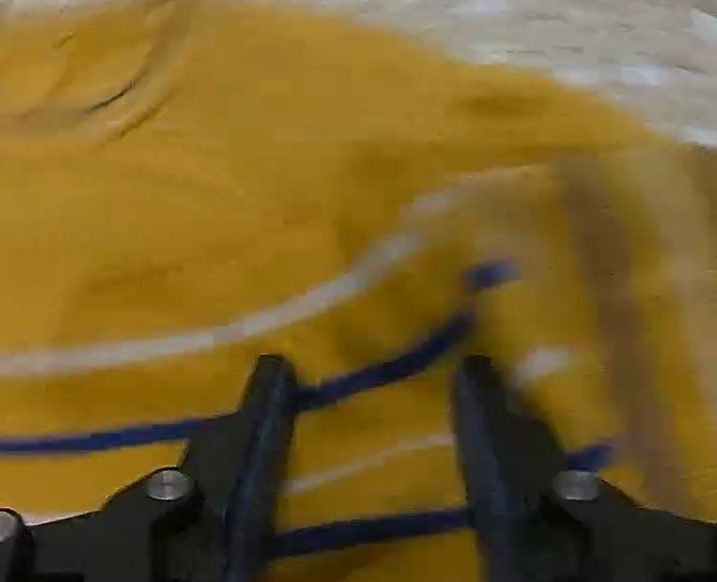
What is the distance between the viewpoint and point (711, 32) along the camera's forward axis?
18.6cm

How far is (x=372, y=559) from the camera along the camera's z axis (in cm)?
10.1

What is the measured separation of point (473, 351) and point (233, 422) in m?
0.048

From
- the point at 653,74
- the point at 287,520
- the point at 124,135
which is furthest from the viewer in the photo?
the point at 653,74

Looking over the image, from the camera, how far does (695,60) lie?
18.3 centimetres

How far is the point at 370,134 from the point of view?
14.3cm

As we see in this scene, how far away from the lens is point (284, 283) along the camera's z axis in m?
0.124

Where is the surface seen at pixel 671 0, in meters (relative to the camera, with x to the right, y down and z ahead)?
(0.126, -0.113, 0.192)

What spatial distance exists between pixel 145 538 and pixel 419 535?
2.03 inches

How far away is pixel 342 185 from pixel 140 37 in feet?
0.346

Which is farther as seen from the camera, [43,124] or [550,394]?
[43,124]

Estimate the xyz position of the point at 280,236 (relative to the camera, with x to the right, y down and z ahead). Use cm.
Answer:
(-1.7, -1.2, 13.0)

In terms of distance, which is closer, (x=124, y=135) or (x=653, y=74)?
(x=124, y=135)

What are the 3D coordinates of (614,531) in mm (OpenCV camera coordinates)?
(33, 33, 69)

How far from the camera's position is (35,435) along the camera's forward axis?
111 millimetres

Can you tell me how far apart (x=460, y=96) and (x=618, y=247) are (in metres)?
0.059

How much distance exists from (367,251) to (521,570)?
74 millimetres

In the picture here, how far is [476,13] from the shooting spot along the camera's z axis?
0.647ft

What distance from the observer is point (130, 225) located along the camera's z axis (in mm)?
132

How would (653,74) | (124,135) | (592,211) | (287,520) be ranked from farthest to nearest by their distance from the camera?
(653,74)
(124,135)
(592,211)
(287,520)

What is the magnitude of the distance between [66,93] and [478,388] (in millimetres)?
162

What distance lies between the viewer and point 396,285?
0.121 metres

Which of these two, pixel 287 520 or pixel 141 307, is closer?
pixel 287 520
